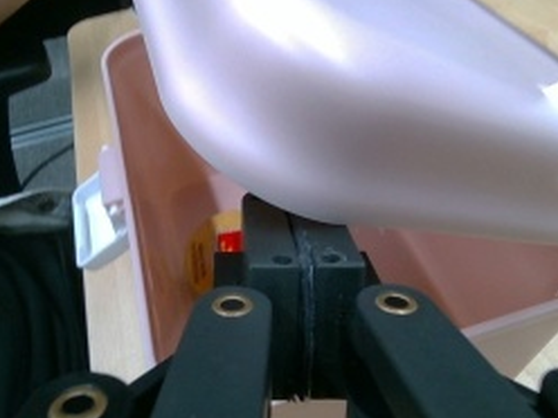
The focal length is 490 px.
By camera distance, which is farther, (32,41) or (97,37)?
(97,37)

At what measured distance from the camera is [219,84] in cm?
8.7

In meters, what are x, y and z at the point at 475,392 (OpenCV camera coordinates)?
(0.022, 0.021, 0.058)

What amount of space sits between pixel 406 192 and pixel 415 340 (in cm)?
3.4

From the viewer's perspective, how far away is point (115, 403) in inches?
2.22

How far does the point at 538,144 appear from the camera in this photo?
0.318ft

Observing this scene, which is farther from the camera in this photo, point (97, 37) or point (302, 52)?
point (97, 37)

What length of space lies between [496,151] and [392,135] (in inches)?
0.91

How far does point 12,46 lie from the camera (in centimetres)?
42.5

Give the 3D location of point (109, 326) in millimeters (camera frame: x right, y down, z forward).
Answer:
(-107, 74, 301)

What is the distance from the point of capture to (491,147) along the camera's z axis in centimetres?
9.3

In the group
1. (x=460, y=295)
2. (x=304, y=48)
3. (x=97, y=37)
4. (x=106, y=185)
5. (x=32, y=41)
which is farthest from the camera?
(x=97, y=37)

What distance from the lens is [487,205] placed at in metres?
0.10

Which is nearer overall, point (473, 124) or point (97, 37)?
point (473, 124)

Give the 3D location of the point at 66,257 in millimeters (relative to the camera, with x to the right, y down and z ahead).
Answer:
(-172, 39, 383)

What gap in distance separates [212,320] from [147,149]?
24.8cm

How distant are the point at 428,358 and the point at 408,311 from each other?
0.01 m

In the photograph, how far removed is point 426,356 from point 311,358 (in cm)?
2.5

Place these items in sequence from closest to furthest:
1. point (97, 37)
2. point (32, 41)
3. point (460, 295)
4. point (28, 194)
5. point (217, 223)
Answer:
point (460, 295)
point (217, 223)
point (28, 194)
point (32, 41)
point (97, 37)

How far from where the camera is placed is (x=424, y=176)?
0.302 feet

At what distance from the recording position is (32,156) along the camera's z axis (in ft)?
4.09

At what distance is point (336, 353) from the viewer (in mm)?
84

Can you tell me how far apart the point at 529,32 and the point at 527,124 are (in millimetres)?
429
